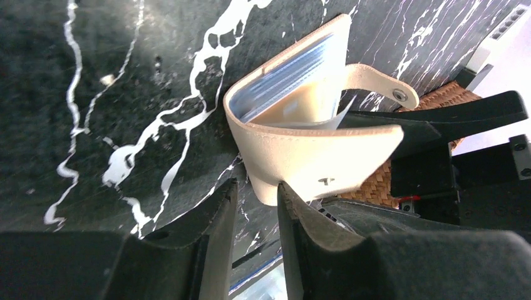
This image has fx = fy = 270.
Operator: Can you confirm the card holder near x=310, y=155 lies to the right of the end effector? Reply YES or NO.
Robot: YES
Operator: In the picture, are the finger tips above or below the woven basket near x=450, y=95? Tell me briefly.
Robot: The finger tips appear below the woven basket near x=450, y=95 in the picture.
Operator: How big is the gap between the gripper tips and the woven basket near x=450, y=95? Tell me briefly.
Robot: The woven basket near x=450, y=95 is located 42.5 centimeters from the end effector's fingertips.
